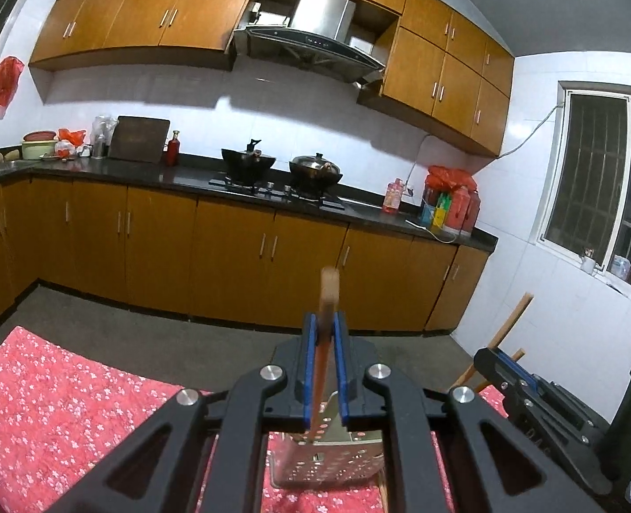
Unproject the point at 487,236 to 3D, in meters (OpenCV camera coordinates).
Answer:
(1.269, -0.143, 1.714)

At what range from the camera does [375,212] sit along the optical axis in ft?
5.356

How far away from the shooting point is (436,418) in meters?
0.063

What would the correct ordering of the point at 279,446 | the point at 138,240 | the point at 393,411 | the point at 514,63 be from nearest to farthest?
the point at 393,411
the point at 279,446
the point at 138,240
the point at 514,63

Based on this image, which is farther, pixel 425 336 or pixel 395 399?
pixel 425 336

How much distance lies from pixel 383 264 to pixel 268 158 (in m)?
0.850

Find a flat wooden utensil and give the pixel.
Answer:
(328, 292)

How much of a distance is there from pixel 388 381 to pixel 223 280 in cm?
134.2

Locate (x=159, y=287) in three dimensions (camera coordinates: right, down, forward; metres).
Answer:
(-0.821, 0.165, 1.255)

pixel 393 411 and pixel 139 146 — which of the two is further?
pixel 139 146

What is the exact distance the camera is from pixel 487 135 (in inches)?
61.07

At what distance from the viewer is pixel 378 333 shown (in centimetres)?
176.1

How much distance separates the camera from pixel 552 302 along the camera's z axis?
3.774 feet

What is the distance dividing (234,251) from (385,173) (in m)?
1.228

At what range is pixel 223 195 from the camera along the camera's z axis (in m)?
1.161

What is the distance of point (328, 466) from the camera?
22.0 cm

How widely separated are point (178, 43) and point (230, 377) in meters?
1.712

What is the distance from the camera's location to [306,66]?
140.0cm
